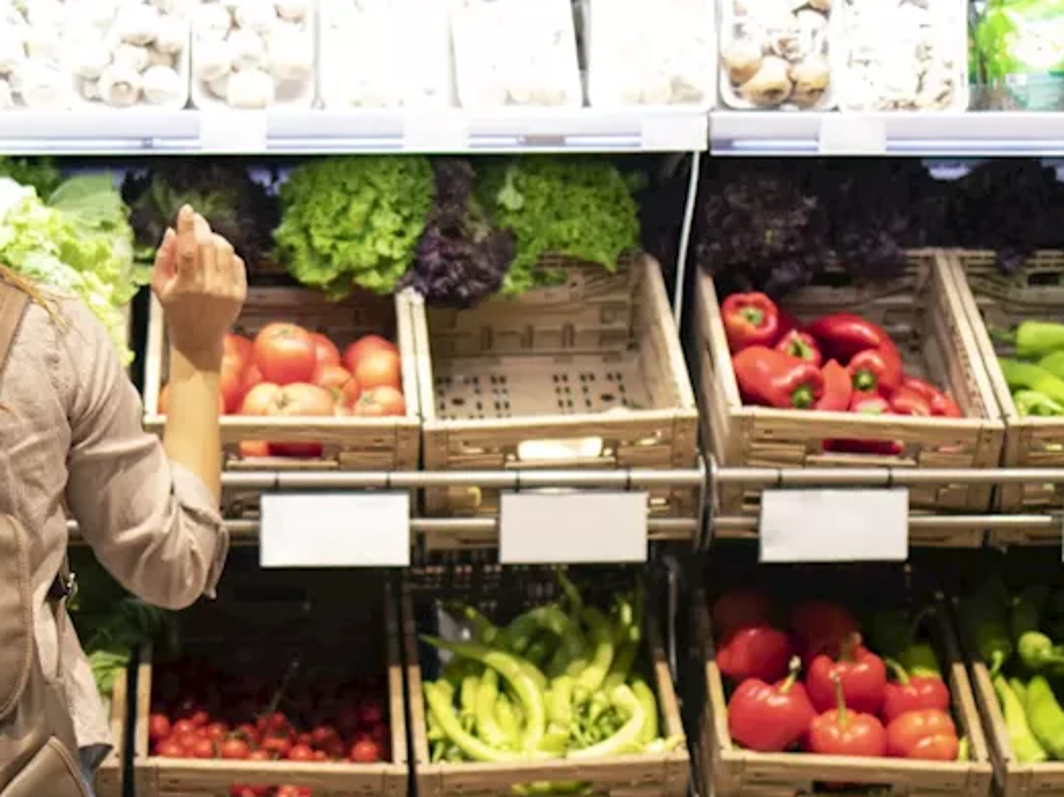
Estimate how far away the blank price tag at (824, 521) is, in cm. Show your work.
Edge pixels: (758, 525), (908, 525)
Actual span ≈ 22.1 cm
Apparent span = 908 - 758 = 150 px
Focal length ≈ 2220 px
Depth = focal length · actual span / apparent span = 2220 · 22.1 / 150 = 327.1 cm
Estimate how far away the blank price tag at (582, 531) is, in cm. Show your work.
Edge pixels: (498, 527), (647, 527)
Actual span ≈ 21.8 cm
Apparent span = 647 - 498 = 149 px
Depth = focal length · actual span / apparent span = 2220 · 21.8 / 149 = 324.8 cm
